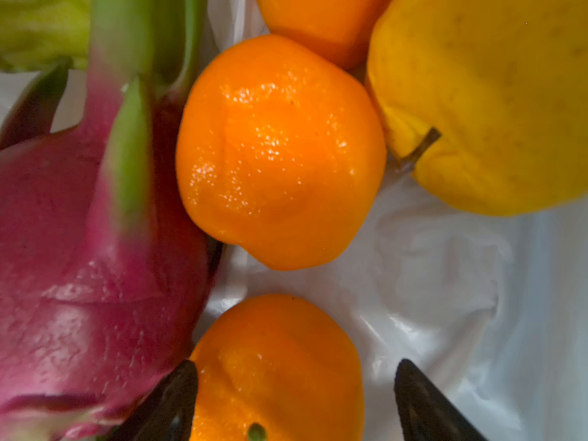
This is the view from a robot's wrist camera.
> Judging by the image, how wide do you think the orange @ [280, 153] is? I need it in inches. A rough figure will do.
3 in.
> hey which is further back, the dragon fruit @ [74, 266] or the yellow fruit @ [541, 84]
The dragon fruit.
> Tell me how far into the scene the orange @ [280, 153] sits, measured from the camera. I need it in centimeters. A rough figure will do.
8 cm.
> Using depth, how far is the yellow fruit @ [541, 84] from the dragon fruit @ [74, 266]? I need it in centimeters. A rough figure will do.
12 cm.
